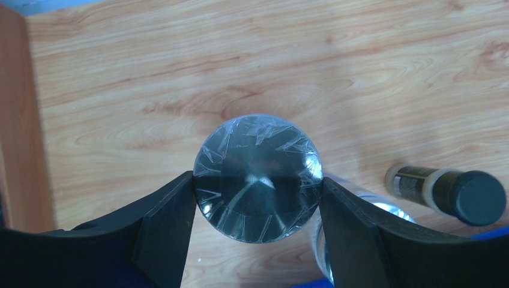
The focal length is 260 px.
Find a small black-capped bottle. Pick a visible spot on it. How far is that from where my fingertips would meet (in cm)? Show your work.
Where the fingertips would meet: pixel (257, 179), depth ≈ 14.9 cm
Small black-capped bottle: pixel (463, 194), depth ≈ 18.6 cm
Ahead = object depth − fingertip depth = 18.6 − 14.9 = 3.7 cm
Right of the fingertips ≈ 14.9 cm
Down from the fingertips ≈ 1.6 cm
Total distance = √(ahead² + right² + down²) = √(3.7² + 14.9² + 1.6²) = 15.4 cm
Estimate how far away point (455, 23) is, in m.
0.290
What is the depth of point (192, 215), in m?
0.131
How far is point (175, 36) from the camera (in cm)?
28.8
